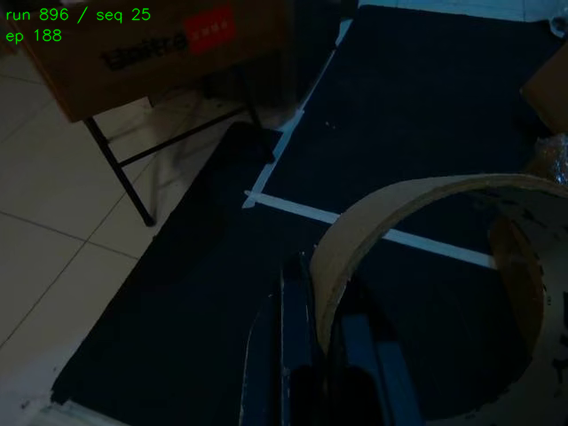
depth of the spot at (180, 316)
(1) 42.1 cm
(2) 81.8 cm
2
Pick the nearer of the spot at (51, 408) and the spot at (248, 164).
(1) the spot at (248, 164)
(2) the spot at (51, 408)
2
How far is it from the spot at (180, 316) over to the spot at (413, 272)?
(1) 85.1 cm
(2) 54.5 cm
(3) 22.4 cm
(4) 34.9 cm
2
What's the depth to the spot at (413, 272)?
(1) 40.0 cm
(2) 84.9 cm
2
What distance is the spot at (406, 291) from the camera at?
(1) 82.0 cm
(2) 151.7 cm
1
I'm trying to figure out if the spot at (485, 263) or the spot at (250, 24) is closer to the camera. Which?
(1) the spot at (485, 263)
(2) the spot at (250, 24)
2
